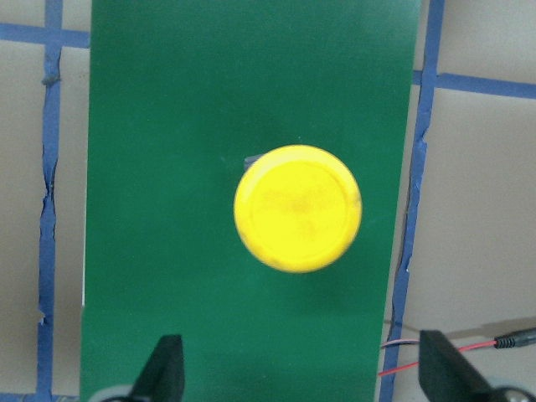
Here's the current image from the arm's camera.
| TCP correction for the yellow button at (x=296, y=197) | Left by 0.2 cm / up by 6.1 cm. |
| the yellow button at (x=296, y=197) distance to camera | 14.4 cm. |
